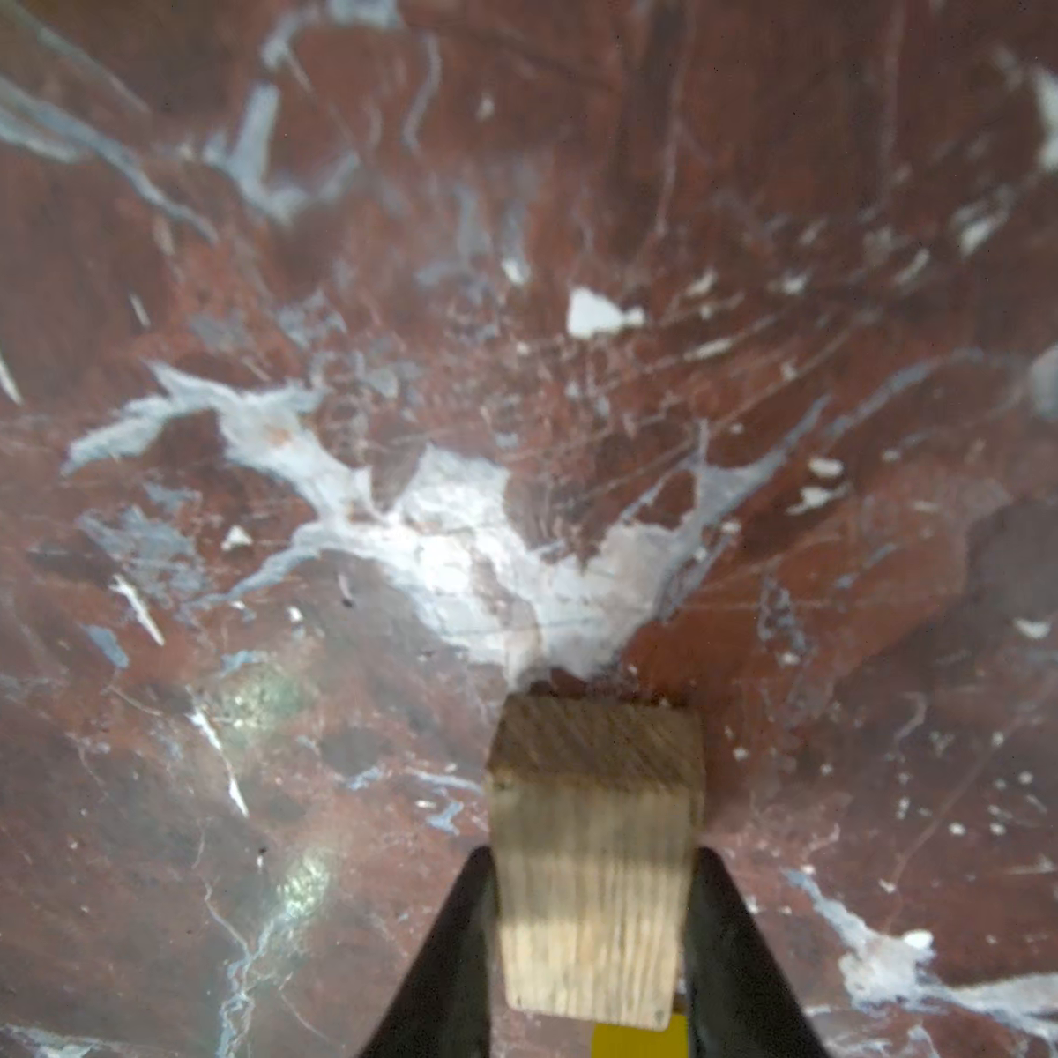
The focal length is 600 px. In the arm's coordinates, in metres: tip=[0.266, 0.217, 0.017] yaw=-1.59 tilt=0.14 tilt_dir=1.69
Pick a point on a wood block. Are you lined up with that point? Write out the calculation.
Wood block: at (593, 769)
Going straight down, the gripper lands at: (593, 870)
Error right in the image ≈ 0.000 m
Error up in the image ≈ 0.025 m
Image right, in the arm's axes = (cos(yaw), sin(yaw)) = (cos(-1.59), sin(-1.59)) = (-0.019, -1.000)
Image up, in the arm's axes = (-sin(yaw), cos(yaw)) = (1.000, -0.019)
Move = error right × image right + error up × image up = 0.000 × (-0.019, -1.000) + 0.025 × (1.000, -0.019) = (0.025, 0.000) m
Goal = tip + move = (0.266, 0.217) + (0.025, 0.000) = (0.291, 0.217) m
Length of the move = √(0.025² + 0.000²) = 0.025 m
Lined up (within 0.02 m)? 0.025 ≥ 0.02, so no
